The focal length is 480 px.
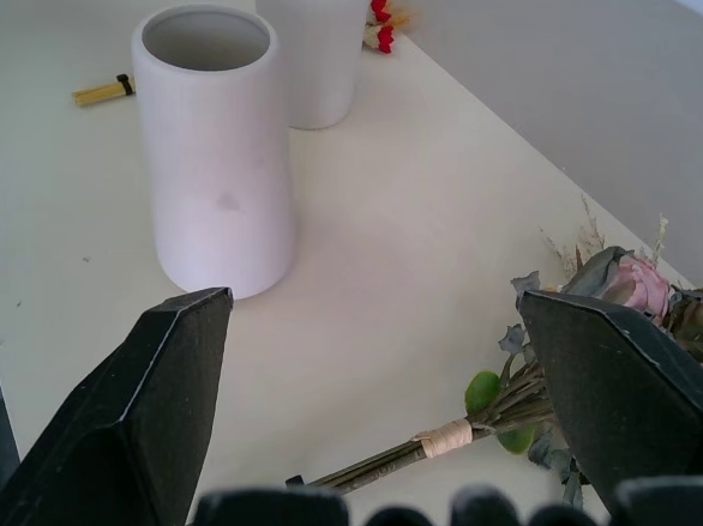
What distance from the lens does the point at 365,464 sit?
8.77 inches

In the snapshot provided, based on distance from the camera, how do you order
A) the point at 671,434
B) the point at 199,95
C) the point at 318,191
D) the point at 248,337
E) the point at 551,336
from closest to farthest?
the point at 671,434 < the point at 551,336 < the point at 199,95 < the point at 248,337 < the point at 318,191

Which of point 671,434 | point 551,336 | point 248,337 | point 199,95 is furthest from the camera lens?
point 248,337

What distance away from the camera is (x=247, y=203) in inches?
8.69

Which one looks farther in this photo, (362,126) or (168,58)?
(362,126)

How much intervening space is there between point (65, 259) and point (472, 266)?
0.26 m

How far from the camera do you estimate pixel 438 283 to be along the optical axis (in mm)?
312

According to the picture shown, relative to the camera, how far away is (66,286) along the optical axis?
0.860 feet

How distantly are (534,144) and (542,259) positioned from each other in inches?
5.24

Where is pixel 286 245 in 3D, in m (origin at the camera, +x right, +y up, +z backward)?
(-0.037, 0.010, -0.270)

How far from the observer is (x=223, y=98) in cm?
18.0

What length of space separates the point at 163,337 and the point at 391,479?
0.645ft

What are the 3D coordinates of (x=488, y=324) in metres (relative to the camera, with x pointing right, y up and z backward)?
(0.086, -0.038, -0.300)

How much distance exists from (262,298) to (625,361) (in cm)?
22.9

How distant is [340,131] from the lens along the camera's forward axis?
1.264 feet

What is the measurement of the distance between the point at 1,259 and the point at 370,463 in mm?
237

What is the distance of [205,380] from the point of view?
0.09 m

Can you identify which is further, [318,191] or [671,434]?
[318,191]

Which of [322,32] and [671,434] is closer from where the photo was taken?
[671,434]

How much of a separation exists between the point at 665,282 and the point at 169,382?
0.831 feet

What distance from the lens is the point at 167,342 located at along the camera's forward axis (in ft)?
0.23

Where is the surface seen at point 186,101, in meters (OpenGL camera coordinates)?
(-0.063, 0.062, -0.178)

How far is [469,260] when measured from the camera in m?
0.33
